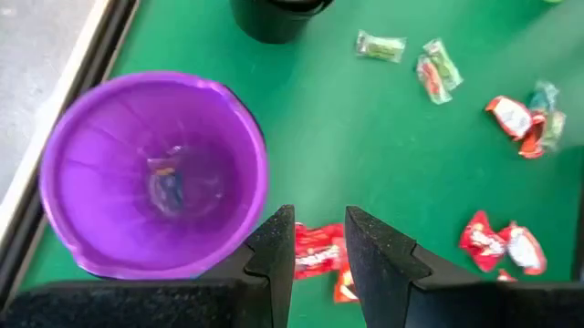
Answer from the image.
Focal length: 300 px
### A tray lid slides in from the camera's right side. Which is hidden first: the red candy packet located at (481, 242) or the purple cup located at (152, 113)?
the red candy packet

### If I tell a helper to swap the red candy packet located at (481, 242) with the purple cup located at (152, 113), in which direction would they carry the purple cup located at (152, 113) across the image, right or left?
right

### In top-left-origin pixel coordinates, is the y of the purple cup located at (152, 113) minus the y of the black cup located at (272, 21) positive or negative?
positive

